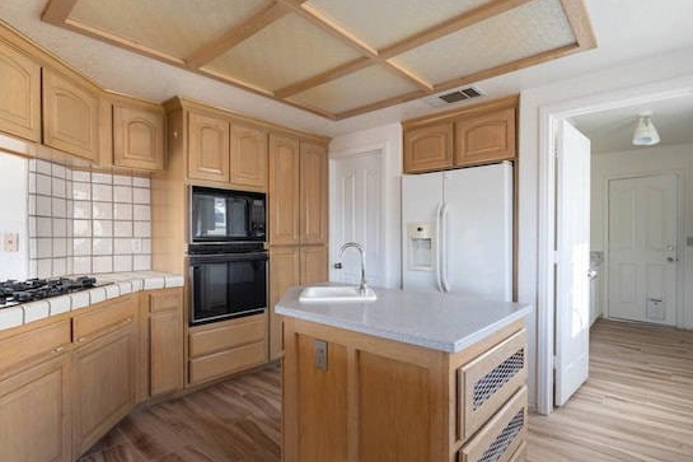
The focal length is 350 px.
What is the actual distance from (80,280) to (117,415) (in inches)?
35.0

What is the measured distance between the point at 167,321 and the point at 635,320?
5620 millimetres

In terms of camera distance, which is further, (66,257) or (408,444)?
(66,257)

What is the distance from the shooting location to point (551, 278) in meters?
2.41

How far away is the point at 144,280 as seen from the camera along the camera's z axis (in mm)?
2548

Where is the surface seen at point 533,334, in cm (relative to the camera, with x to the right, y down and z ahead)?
(136, 74, 246)

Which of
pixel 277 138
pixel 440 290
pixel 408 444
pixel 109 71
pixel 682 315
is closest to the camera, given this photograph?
pixel 408 444

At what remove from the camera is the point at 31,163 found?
240cm

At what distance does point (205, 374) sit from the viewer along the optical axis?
9.36 ft

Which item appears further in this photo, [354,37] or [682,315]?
[682,315]

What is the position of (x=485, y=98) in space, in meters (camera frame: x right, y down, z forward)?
(1.06, -1.00, 2.63)

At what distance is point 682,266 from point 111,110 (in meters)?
6.27

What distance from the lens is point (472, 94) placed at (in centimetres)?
255

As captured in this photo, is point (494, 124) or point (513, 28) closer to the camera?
point (513, 28)

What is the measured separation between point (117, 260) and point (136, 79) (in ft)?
4.64

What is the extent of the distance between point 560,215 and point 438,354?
1.85 m

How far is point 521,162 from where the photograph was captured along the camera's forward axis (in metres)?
2.51

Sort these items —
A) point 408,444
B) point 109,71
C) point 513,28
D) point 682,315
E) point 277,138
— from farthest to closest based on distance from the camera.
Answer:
point 682,315 → point 277,138 → point 109,71 → point 513,28 → point 408,444

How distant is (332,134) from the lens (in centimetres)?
372

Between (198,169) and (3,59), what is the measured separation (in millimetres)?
1174

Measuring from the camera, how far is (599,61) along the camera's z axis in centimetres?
206

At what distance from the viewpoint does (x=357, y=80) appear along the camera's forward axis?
94.8 inches

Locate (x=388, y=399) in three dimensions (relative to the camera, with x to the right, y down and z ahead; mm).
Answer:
(160, 627, 1297)
